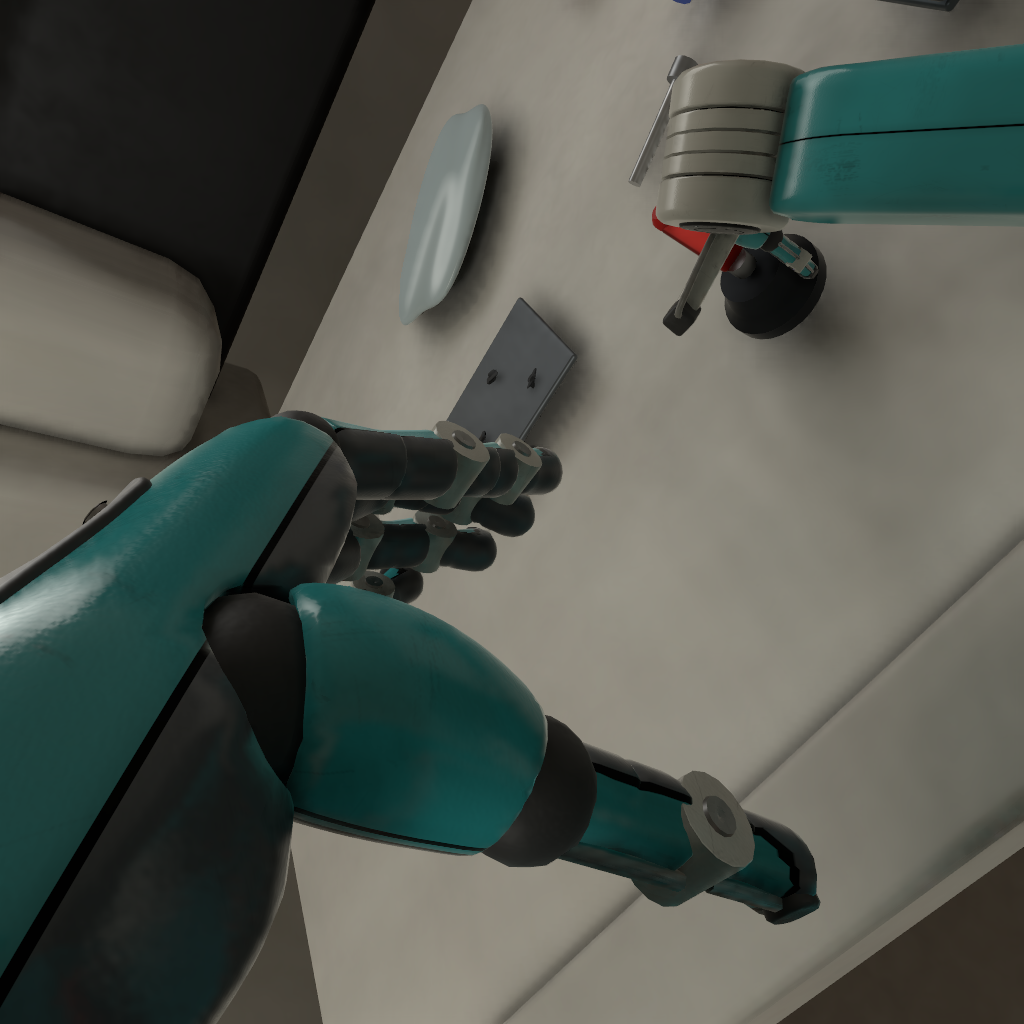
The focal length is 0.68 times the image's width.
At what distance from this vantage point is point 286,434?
8.1 centimetres

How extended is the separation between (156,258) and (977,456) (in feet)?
4.92

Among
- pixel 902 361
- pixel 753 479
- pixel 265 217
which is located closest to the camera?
pixel 902 361

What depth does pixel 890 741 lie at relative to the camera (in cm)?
38.3

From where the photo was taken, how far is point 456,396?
2.761 feet

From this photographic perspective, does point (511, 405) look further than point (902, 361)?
Yes

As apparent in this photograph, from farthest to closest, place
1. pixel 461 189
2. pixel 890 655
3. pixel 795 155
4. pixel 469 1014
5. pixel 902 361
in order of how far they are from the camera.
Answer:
pixel 461 189
pixel 469 1014
pixel 902 361
pixel 890 655
pixel 795 155

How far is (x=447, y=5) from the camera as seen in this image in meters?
2.37

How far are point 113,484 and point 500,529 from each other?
1360 millimetres

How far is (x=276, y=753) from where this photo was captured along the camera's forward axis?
0.06 metres

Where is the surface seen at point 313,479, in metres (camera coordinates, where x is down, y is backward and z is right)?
(-0.003, -0.076, -0.021)

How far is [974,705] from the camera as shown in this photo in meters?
0.36

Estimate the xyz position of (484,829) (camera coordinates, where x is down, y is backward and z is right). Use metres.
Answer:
(0.028, -0.063, -0.002)

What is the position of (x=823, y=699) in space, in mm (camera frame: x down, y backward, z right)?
(115, -435, 191)

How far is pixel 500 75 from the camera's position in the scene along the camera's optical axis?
3.011 feet

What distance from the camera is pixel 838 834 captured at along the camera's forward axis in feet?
1.29

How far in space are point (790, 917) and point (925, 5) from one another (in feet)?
1.81

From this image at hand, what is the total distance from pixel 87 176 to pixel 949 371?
4.888 ft

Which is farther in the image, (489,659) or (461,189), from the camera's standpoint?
(461,189)

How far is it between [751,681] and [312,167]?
258.5 centimetres

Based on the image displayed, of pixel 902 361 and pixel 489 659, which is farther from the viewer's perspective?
pixel 902 361

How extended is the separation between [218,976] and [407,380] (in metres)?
0.93

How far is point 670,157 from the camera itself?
302 millimetres
